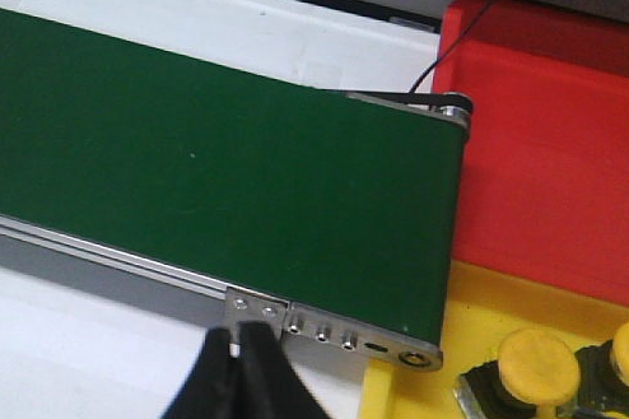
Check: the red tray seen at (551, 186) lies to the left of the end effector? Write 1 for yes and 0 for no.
0
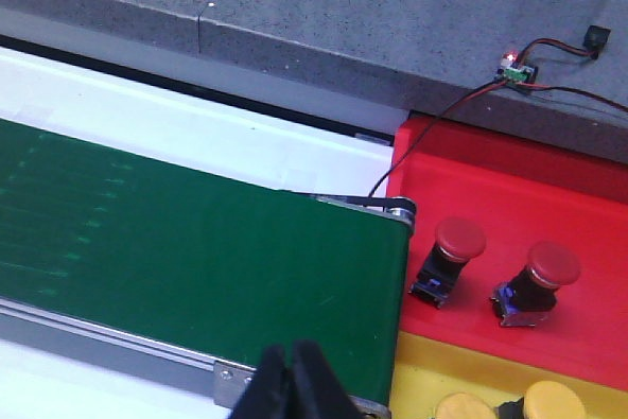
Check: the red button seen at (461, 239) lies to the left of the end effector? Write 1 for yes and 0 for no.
0
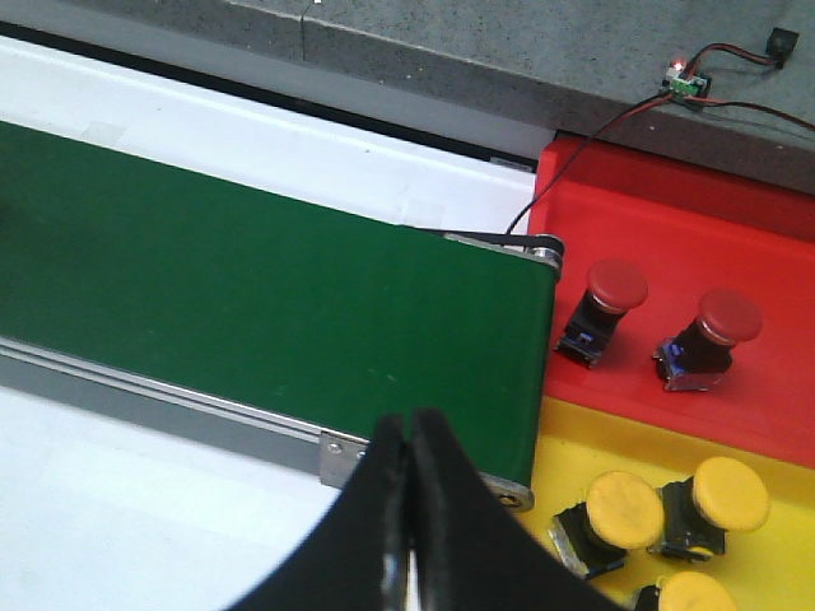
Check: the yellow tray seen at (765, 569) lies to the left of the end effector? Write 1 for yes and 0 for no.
0
